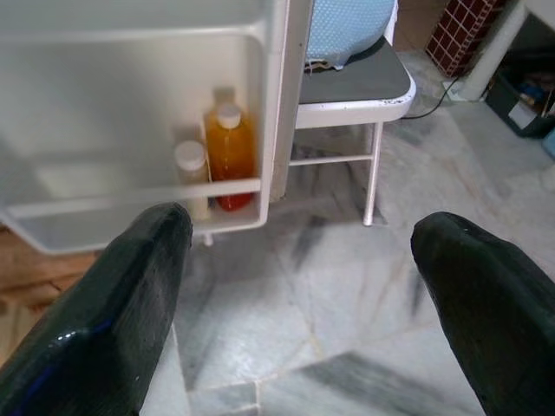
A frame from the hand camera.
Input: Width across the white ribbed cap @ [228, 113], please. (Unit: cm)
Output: 2.9 cm
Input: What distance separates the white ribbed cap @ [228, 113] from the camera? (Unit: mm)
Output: 423 mm
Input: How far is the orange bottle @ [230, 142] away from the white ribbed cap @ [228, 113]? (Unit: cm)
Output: 3.9 cm
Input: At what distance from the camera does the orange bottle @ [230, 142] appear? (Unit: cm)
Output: 44.7 cm
